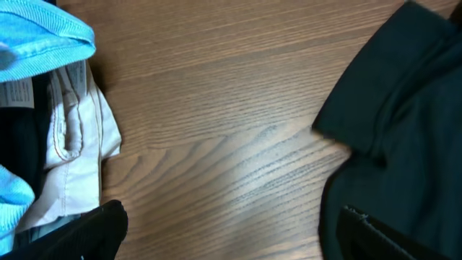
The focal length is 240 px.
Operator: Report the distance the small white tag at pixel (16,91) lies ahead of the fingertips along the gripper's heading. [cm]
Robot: About 9.7 centimetres.
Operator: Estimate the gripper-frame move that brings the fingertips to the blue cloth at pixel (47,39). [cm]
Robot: Left by 13.9 centimetres, then up by 5.7 centimetres, then forward by 11.7 centimetres.
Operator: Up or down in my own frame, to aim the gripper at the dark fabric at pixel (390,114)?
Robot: Down.
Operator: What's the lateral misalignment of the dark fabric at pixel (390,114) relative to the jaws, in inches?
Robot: Right by 6.9 inches.
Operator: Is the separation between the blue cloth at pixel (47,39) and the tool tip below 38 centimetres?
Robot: Yes.
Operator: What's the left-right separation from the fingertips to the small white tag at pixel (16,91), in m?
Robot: Left by 0.160 metres.
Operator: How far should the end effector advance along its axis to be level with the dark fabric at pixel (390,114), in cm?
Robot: About 16.9 centimetres.
